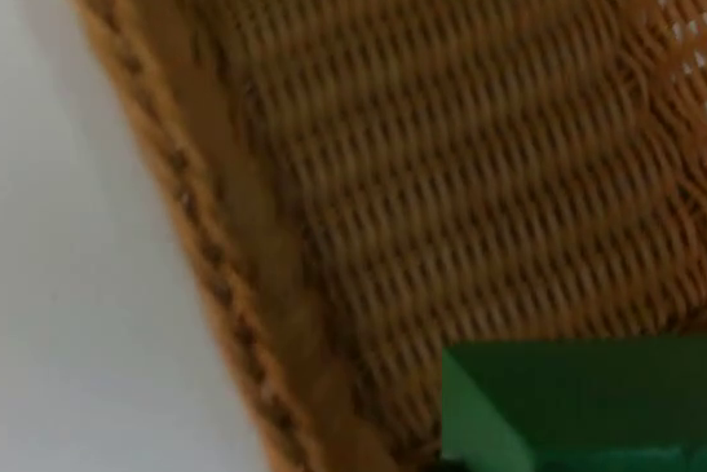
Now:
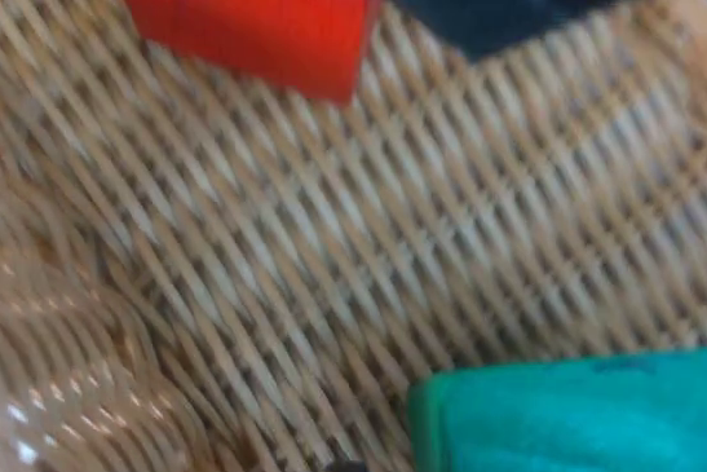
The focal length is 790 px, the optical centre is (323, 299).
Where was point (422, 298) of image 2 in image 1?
[427, 133]
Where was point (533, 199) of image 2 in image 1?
[509, 82]
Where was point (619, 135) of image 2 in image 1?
[572, 49]
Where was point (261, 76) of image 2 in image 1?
out of view
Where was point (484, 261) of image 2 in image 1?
[471, 116]
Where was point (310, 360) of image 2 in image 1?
[348, 161]
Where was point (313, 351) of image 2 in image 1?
[351, 155]
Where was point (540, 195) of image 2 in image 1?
[515, 80]
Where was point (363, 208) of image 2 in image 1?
[399, 67]
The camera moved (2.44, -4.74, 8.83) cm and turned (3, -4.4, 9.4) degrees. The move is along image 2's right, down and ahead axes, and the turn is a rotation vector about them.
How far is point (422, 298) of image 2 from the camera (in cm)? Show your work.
Match in image 1: (427, 133)
Lens distortion: small
With the camera's turn undone = (427, 133) rotated by (-3, 4.4, -9.4) degrees = (462, 154)
Shift in y = 154 − 298 = -144 px
Pixels from centre = 154 − 299 = -145 px
Depth = (focal length × move down − pixels from centre × move ahead) / shift = (790 × (-4.74) − (-145) × 8.83) / (-144) = (-3744.6 − (-1280.35)) / (-144) = -2464.25 / (-144) = 17.1 cm
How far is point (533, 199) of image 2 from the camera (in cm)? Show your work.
Match in image 1: (509, 82)
Lens distortion: small
With the camera's turn undone = (509, 82) rotated by (-3, 4.4, -9.4) degrees = (536, 90)
Shift in y = 90 − 199 = -109 px
Pixels from centre = 90 − 299 = -209 px
Depth = (focal length × move down − pixels from centre × move ahead) / shift = (790 × (-4.74) − (-209) × 8.83) / (-109) = (-3744.6 − (-1845.47)) / (-109) = -1899.13 / (-109) = 17.4 cm
